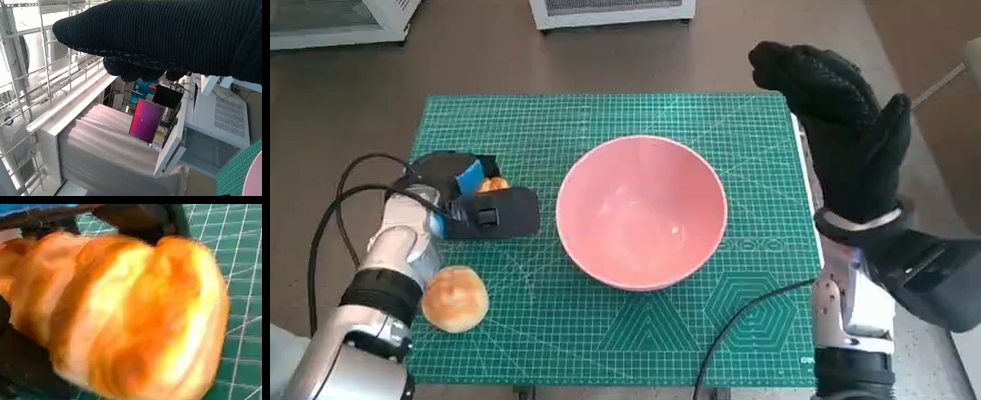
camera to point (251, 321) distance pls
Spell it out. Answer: Fourteen centimetres.
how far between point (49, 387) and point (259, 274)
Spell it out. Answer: Ten centimetres.
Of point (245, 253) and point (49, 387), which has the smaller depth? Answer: Point (49, 387).
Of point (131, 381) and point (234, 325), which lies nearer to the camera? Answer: Point (131, 381).
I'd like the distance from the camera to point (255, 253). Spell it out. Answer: Sixteen centimetres.
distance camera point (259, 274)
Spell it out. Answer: Fifteen centimetres.
